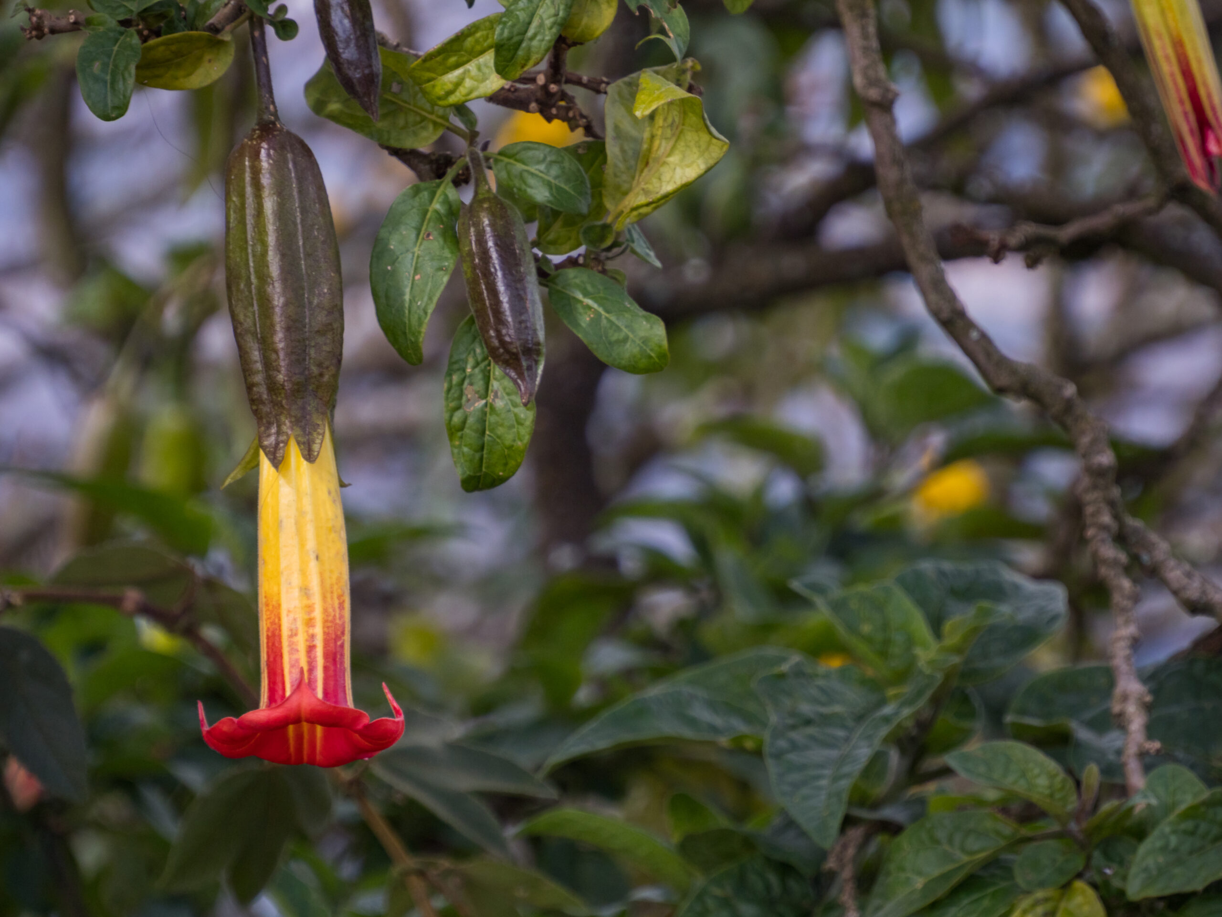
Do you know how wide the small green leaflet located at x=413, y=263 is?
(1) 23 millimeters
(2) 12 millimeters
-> (1)
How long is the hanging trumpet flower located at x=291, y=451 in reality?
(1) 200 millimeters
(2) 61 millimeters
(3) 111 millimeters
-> (1)
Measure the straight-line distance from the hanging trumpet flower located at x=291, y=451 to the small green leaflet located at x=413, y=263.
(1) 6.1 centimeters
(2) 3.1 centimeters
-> (1)
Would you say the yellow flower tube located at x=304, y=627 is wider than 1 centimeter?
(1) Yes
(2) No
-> (1)
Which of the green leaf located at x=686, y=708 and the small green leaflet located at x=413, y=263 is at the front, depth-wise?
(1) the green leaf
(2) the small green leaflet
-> (2)
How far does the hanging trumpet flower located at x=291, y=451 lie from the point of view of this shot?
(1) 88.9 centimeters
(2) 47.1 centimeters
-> (2)
